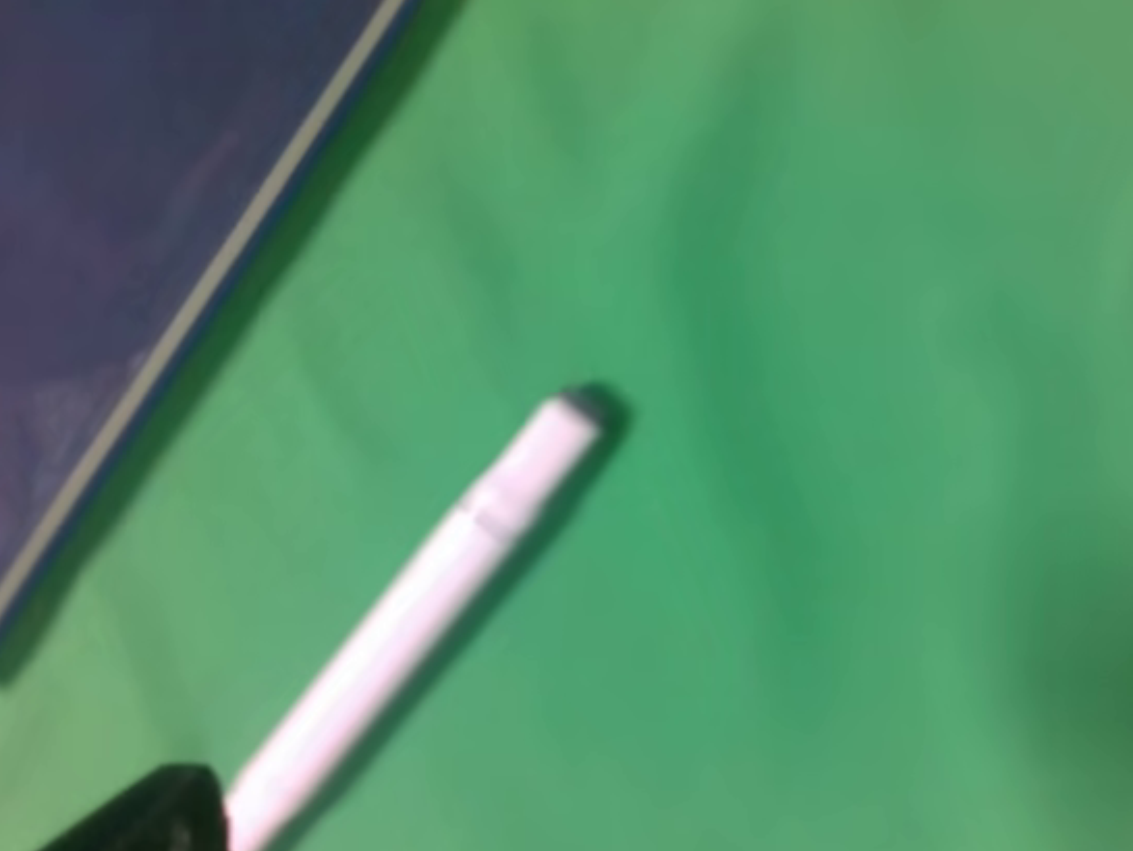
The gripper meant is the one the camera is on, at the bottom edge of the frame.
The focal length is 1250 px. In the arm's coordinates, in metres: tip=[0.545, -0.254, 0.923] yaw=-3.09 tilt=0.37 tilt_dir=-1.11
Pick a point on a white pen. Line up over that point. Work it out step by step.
White pen: at (480, 532)
Where the gripper would land: (784, 593)
Error right in the picture ≈ -0.067 m
Error up in the picture ≈ 0.014 m
Picture right, in the arm's axes = (cos(yaw), sin(yaw)) = (cos(-3.09), sin(-3.09)) = (-0.999, -0.052)
Picture up, in the arm's axes = (-sin(yaw), cos(yaw)) = (0.052, -0.999)
Move = error right · picture right + error up · picture up = -0.067 · (-0.999, -0.052) + 0.014 · (0.052, -0.999) = (0.068, -0.011) m
New position = tip + move = (0.545, -0.254) + (0.068, -0.011) = (0.613, -0.265) m
Distance to move = √(0.068² + (-0.011)²) = 0.069 m
Lined up to begin with (within 0.02 m)? 0.069 ≥ 0.02, so no
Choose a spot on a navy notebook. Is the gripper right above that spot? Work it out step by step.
Navy notebook: at (156, 117)
Where the gripper would land: (784, 593)
Error right in the picture ≈ -0.139 m
Error up in the picture ≈ 0.107 m
Picture right, in the arm's axes = (cos(yaw), sin(yaw)) = (cos(-3.09), sin(-3.09)) = (-0.999, -0.052)
Picture up, in the arm's axes = (-sin(yaw), cos(yaw)) = (0.052, -0.999)
Move = error right · picture right + error up · picture up = -0.139 · (-0.999, -0.052) + 0.107 · (0.052, -0.999) = (0.144, -0.100) m
New position = tip + move = (0.545, -0.254) + (0.144, -0.100) = (0.689, -0.354) m
Distance to move = √(0.144² + (-0.100)²) = 0.175 m
Lined up (within 0.02 m)? 0.175 ≥ 0.02, so no
